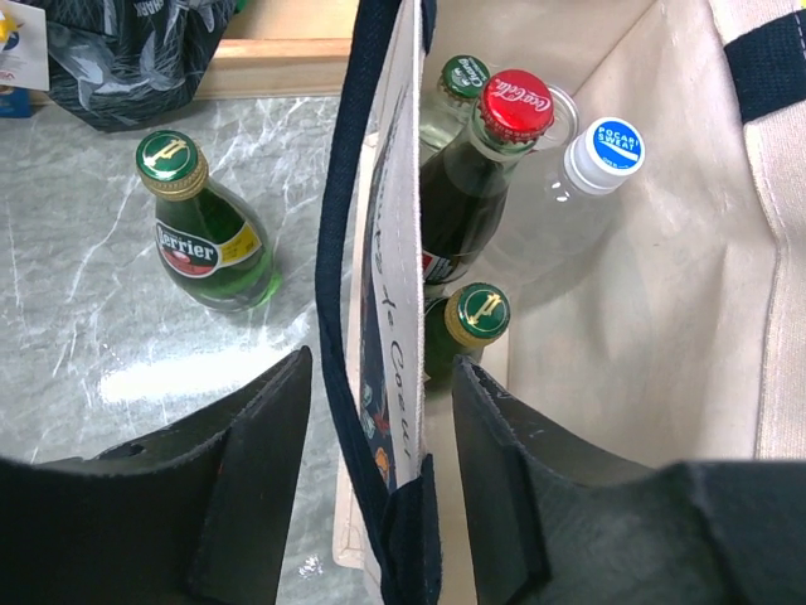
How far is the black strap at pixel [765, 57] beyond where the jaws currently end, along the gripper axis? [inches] 5.0
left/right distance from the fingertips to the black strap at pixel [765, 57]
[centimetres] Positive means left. -15.4
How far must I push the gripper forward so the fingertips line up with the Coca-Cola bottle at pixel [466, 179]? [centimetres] 9.7
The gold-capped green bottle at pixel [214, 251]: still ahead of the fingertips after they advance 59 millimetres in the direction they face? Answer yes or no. Yes
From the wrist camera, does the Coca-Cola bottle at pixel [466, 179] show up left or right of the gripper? right
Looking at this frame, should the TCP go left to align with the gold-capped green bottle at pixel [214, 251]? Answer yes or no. Yes
